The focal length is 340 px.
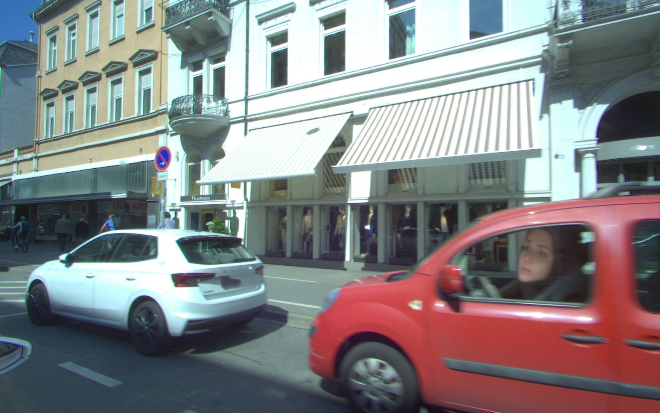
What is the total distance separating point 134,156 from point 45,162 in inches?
416

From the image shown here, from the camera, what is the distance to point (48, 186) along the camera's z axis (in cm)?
2116

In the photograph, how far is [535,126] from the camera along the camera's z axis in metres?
7.04

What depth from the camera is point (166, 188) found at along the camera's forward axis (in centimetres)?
1574

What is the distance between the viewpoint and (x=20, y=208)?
23767 mm

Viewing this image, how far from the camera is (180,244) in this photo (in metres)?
4.21

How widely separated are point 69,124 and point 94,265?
21.8m

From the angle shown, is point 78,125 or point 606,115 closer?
point 606,115

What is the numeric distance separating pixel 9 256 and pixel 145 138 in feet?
24.0

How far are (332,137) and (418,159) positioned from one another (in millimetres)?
3382

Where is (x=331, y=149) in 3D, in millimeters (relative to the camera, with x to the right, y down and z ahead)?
(39, -2105, 11656)

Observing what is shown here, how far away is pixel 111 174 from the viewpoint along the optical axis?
58.0 ft

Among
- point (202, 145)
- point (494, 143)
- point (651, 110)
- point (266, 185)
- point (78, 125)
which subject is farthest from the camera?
point (78, 125)

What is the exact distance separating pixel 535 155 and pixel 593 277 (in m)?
4.02

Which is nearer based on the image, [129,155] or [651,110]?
[651,110]

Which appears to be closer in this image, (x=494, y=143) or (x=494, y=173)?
(x=494, y=143)

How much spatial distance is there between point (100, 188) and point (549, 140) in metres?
20.7

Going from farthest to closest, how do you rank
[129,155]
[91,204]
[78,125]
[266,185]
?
[78,125], [91,204], [129,155], [266,185]

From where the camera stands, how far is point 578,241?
3.42 m

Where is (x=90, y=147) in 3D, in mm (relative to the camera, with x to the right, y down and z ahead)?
(-13724, -3570, 19346)

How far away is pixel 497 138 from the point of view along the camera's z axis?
279 inches

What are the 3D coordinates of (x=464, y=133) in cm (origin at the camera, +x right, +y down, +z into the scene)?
(309, -175, 775)

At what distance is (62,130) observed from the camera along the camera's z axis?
2123 centimetres
